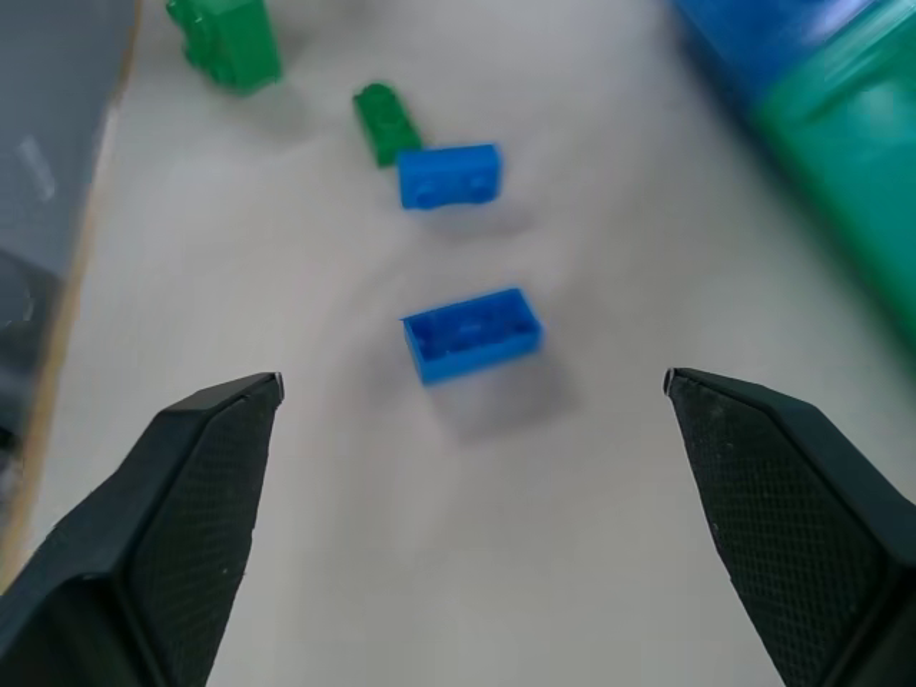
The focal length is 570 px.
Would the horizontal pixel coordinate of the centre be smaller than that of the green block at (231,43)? no
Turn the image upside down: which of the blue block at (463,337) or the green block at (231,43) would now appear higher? the blue block
